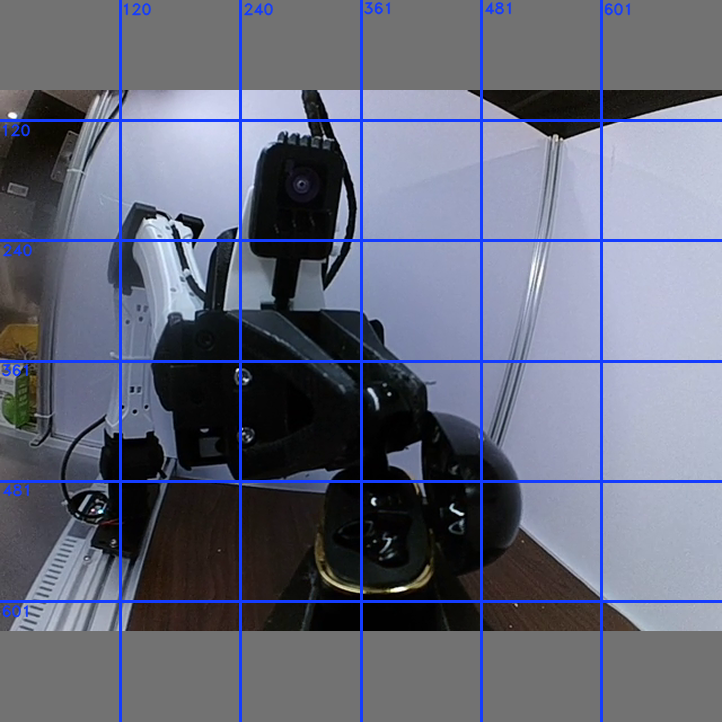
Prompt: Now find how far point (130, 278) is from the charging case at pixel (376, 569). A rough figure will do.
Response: Straight line: 462 millimeters.

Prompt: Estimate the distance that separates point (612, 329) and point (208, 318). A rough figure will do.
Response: I get 732 millimeters.

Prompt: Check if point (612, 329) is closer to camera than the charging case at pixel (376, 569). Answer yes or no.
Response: no

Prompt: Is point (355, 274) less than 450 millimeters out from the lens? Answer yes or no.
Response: no

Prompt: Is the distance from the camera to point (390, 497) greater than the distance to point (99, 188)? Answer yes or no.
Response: no

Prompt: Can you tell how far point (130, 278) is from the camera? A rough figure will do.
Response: 399 millimeters.

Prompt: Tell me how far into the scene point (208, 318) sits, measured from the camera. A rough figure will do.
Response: 134 millimeters from the camera.

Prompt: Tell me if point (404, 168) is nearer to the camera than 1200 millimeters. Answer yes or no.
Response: yes

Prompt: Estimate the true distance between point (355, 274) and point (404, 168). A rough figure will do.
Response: Estimated: 244 millimeters.

